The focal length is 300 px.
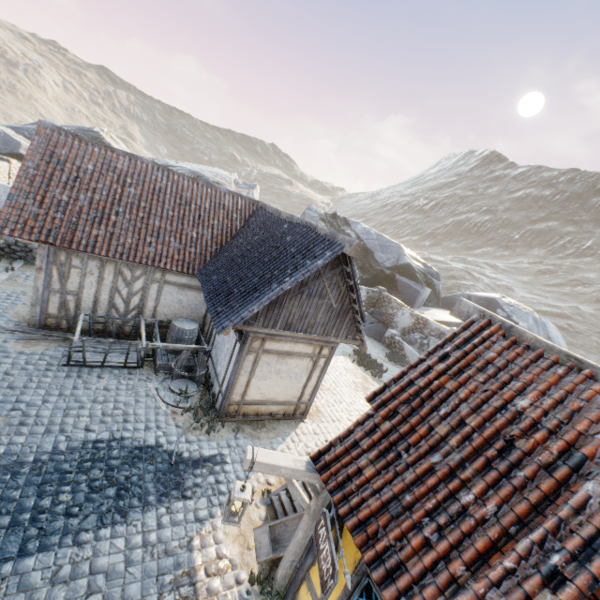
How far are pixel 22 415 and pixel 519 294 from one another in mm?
58586

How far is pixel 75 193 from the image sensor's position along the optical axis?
953 centimetres

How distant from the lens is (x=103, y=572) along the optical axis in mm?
4832

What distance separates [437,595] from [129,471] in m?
6.15

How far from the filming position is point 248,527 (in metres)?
6.28

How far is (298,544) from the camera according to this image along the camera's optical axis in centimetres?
498

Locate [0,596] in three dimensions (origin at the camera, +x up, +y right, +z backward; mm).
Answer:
(-4169, -4208, -4215)

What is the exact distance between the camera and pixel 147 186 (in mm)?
10969

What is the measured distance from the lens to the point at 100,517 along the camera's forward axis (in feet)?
18.1

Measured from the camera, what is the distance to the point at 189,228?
36.9 feet

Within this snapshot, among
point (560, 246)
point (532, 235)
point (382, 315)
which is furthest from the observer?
point (532, 235)

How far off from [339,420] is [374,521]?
730cm

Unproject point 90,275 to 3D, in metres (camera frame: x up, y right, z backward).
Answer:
(0.79, -6.66, -9.53)

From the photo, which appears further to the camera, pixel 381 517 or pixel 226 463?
pixel 226 463

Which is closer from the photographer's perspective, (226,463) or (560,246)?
(226,463)

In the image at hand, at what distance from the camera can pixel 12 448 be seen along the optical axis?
19.9ft

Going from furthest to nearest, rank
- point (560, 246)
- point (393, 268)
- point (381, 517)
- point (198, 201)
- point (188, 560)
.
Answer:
point (560, 246) > point (393, 268) > point (198, 201) > point (188, 560) > point (381, 517)

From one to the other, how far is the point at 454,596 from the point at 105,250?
1093cm

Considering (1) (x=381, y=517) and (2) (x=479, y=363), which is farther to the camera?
(2) (x=479, y=363)

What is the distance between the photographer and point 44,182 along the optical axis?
9.12 m

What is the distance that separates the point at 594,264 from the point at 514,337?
83.0m

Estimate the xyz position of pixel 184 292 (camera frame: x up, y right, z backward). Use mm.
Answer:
(258, -4242, -10992)

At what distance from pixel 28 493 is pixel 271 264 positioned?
6.88 metres
